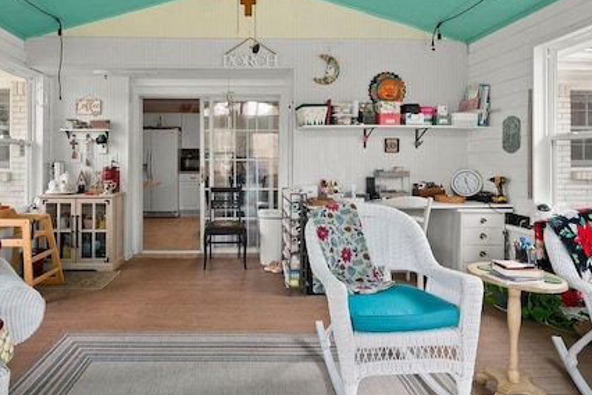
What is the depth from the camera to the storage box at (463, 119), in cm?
402.7
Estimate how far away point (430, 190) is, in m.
4.129
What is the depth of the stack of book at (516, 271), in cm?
204.3
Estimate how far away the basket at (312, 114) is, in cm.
409.2
